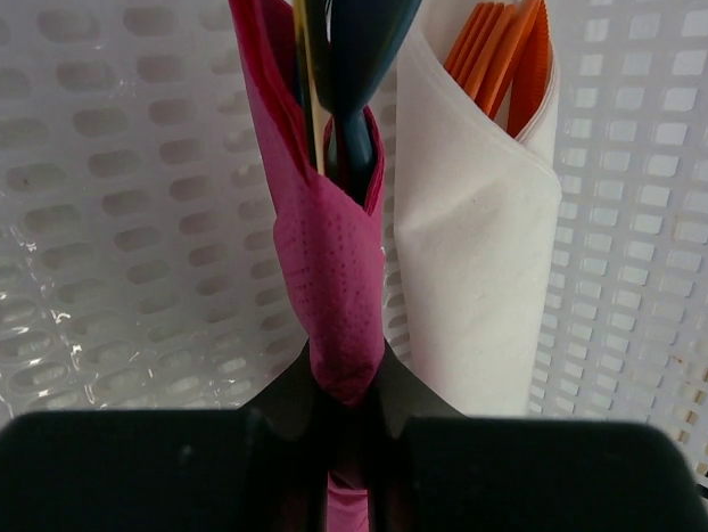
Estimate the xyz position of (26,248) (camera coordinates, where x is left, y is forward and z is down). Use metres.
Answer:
(0.077, 0.104, -0.004)

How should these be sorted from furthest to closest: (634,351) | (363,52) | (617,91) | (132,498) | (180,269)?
(634,351)
(617,91)
(180,269)
(363,52)
(132,498)

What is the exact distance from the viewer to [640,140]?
150 millimetres

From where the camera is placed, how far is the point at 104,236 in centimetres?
11.1

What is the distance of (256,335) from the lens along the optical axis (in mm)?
146

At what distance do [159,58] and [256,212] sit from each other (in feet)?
0.149

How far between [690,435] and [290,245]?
7.50 inches

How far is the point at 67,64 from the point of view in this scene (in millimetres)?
95

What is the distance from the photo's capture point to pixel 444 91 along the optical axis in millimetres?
120

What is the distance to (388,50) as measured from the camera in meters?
0.076

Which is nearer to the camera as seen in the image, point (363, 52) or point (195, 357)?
point (363, 52)

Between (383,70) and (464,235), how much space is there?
0.247 feet

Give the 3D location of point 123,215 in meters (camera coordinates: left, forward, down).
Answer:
(0.058, 0.112, -0.013)

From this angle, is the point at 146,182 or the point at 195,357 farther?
the point at 195,357

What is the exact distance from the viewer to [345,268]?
0.279 ft

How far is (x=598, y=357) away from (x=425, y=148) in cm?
13.0

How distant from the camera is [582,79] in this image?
15.3 cm

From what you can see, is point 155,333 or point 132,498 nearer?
point 132,498

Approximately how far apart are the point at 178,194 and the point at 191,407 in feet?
0.224

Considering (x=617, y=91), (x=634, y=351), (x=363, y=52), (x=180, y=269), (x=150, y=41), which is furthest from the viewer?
(x=634, y=351)

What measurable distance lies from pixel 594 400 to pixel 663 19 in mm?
152

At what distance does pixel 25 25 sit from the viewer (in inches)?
3.55

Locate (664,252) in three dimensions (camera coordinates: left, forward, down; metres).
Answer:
(-0.112, 0.159, -0.005)
